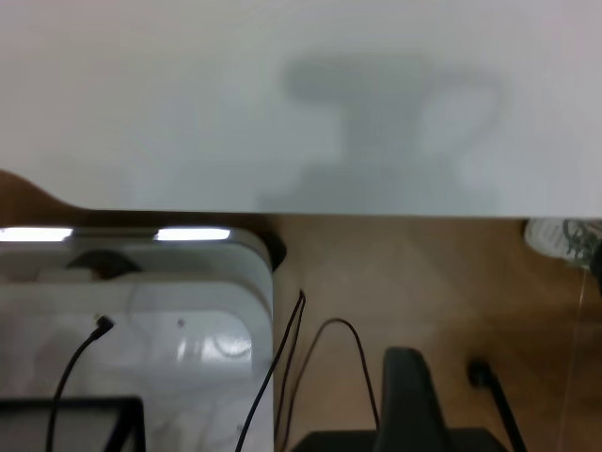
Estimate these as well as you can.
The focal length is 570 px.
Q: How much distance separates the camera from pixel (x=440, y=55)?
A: 368 millimeters
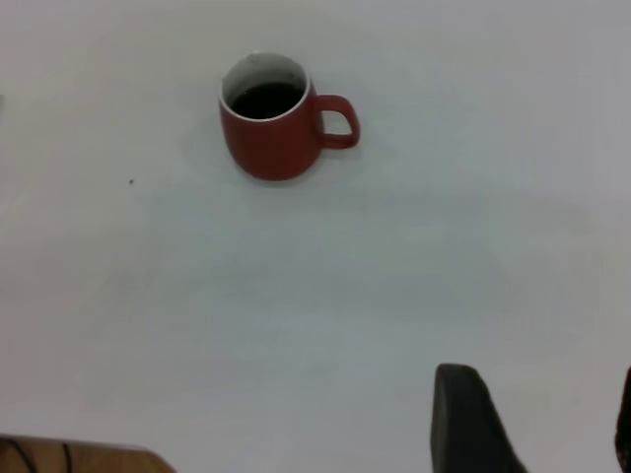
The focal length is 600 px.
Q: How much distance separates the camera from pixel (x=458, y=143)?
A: 579 millimeters
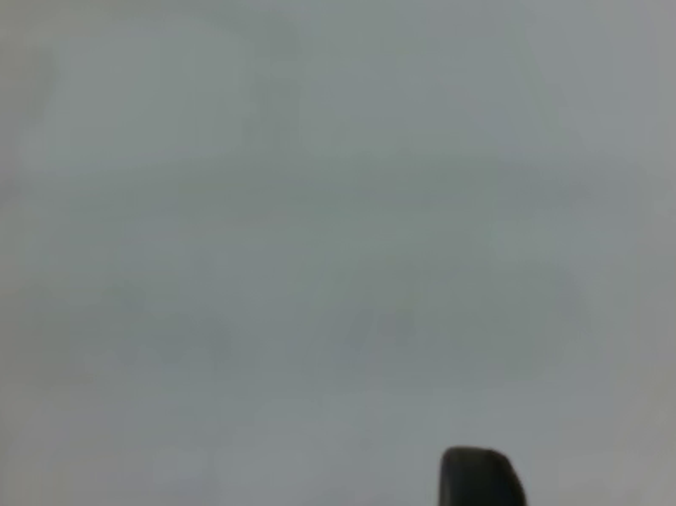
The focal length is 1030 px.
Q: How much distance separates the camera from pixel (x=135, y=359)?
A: 502 millimeters
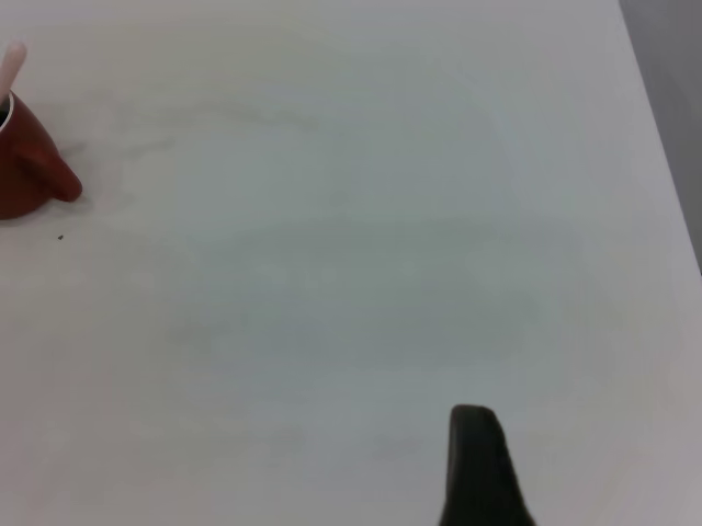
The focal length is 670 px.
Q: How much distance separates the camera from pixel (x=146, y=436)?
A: 473 millimeters
